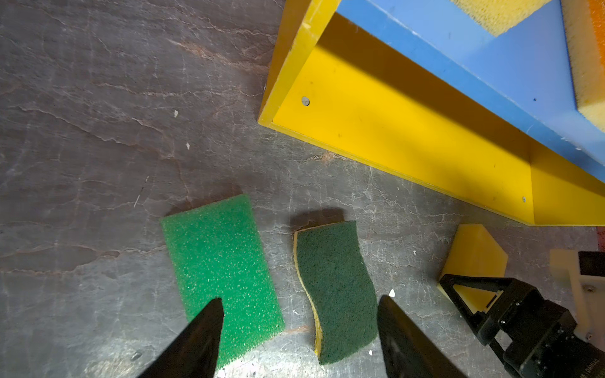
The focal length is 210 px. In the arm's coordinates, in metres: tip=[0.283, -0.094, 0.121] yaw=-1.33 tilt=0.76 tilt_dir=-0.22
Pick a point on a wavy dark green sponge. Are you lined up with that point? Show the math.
Wavy dark green sponge: at (337, 288)
Spot straight below the gripper: (257, 272)
Offset right in the picture ~ 0.073 m
Offset up in the picture ~ -0.017 m
Picture right, in the arm's axes = (cos(yaw), sin(yaw)) = (cos(-1.33), sin(-1.33)) = (0.238, -0.971)
Picture up, in the arm's axes = (-sin(yaw), cos(yaw)) = (0.971, 0.238)
Move = offset right * picture right + offset up * picture up = 0.073 * (0.238, -0.971) + (-0.017) * (0.971, 0.238) = (0.001, -0.075) m
Target = tip + move = (0.283, -0.094) + (0.001, -0.075) = (0.284, -0.169) m
Length of the move = sqrt(0.001**2 + (-0.075)**2) = 0.075 m
Lined up (within 0.02 m)? 0.075 >= 0.02, so no
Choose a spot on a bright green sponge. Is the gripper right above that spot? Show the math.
Bright green sponge: at (222, 272)
Spot straight below the gripper: (257, 272)
Offset right in the picture ~ -0.028 m
Offset up in the picture ~ 0.003 m
Picture right, in the arm's axes = (cos(yaw), sin(yaw)) = (cos(-1.33), sin(-1.33)) = (0.238, -0.971)
Picture up, in the arm's axes = (-sin(yaw), cos(yaw)) = (0.971, 0.238)
Move = offset right * picture right + offset up * picture up = -0.028 * (0.238, -0.971) + 0.003 * (0.971, 0.238) = (-0.004, 0.028) m
Target = tip + move = (0.283, -0.094) + (-0.004, 0.028) = (0.279, -0.066) m
Length of the move = sqrt((-0.004)**2 + 0.028**2) = 0.028 m
Lined up (within 0.02 m)? 0.028 >= 0.02, so no
